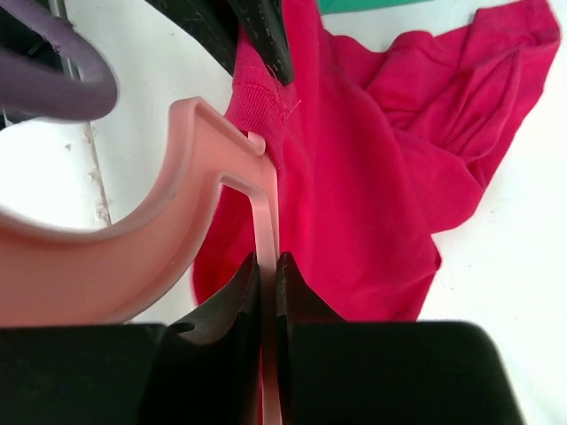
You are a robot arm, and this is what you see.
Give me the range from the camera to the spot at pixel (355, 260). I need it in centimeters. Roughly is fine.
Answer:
Approximately 33 cm.
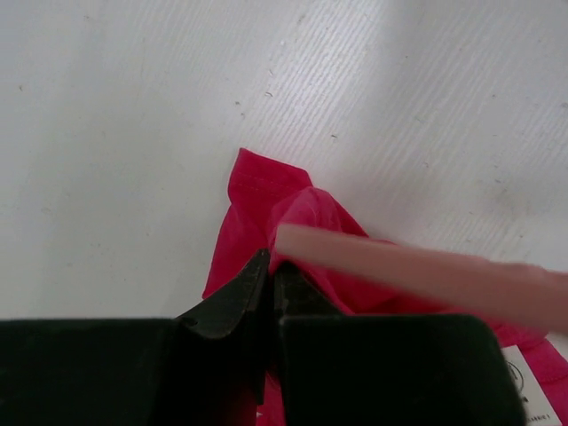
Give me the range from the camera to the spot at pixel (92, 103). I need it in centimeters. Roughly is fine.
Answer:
Approximately 21 cm.
